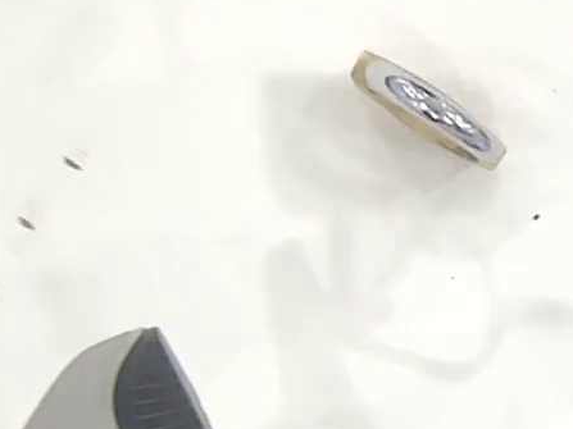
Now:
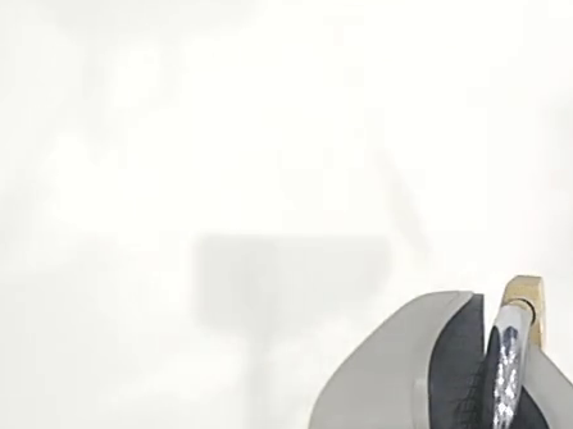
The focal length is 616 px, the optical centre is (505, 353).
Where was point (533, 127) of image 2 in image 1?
out of view
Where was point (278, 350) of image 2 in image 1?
[533, 67]
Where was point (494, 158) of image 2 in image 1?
out of view
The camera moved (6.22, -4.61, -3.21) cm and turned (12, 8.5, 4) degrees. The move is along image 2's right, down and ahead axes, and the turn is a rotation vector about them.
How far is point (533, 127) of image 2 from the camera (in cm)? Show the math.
In image 1: out of view, so can't triangulate
Depth ≈ 25.4 cm
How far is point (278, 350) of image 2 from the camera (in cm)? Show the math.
In image 1: (533, 67)
Lens distortion: small
Without the rotation = (533, 67) rotated by (-12, -8.5, -4) degrees = (428, 213)
Disparity in x = 428 − 278 = 150 px
Pixels from centre = 428 − 505 = -77 px
Depth = (focal length × move right − pixels from centre × move ahead) ÷ disparity = (616 × 6.22 − (-77) × (-3.21)) ÷ 150 = (3831.52 − 247.17) ÷ 150 = 3584.35 ÷ 150 = 23.9 cm
